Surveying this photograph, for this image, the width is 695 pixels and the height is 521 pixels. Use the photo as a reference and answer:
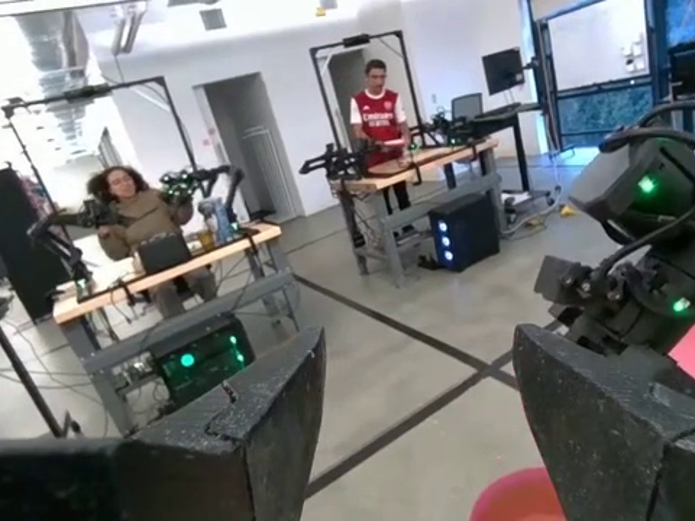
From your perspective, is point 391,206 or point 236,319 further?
point 391,206

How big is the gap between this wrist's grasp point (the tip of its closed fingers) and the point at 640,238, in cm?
26.7

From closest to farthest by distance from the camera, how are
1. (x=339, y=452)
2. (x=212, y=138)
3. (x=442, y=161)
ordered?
(x=339, y=452) → (x=442, y=161) → (x=212, y=138)

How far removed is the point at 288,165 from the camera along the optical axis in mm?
5701

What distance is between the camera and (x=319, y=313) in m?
3.881

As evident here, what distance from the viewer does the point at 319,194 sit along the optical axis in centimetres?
605.9

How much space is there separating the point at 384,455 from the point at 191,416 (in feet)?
7.401

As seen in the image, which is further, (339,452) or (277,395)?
(339,452)

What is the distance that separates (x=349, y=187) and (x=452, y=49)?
2817 mm

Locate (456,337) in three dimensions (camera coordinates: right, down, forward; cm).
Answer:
(68.4, 48.3, 288.4)

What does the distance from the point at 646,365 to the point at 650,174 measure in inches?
4.64

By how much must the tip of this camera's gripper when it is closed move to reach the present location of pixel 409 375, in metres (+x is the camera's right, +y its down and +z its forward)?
(0.340, 0.644, 2.572)

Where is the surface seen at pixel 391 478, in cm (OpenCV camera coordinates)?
(19.1, 93.6, 198.7)

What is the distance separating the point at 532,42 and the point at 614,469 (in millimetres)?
6484

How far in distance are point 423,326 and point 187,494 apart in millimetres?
3181

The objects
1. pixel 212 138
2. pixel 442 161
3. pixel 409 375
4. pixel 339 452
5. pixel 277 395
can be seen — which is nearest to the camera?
pixel 277 395

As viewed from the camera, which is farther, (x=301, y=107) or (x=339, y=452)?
(x=301, y=107)

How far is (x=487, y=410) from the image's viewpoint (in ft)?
7.246

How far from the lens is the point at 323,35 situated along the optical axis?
222.08 inches

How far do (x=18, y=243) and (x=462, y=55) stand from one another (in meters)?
4.865

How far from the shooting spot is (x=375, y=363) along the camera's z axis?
9.541 feet

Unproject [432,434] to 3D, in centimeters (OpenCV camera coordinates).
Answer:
(39.8, 81.7, 216.1)

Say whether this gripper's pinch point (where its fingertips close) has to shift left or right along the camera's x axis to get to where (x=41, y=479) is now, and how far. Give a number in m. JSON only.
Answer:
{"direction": "left", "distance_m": 0.040}

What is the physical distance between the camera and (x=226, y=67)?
5.218 metres

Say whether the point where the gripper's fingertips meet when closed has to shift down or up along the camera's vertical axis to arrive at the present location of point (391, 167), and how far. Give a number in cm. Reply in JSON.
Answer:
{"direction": "up", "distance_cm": 76.3}

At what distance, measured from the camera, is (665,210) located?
0.290 m

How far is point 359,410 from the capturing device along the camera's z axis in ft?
8.217
